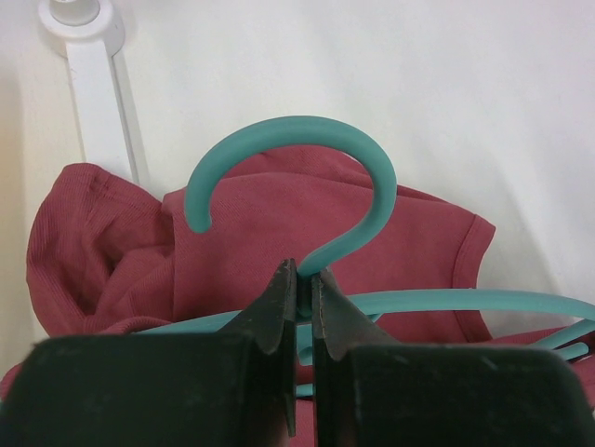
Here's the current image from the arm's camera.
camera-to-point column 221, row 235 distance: 8.9 in
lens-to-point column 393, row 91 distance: 13.4 in
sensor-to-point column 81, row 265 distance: 9.3 in
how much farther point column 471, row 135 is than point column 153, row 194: 2.3 in
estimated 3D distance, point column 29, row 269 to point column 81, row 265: 1.1 in
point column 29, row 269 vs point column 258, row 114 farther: point column 258, row 114
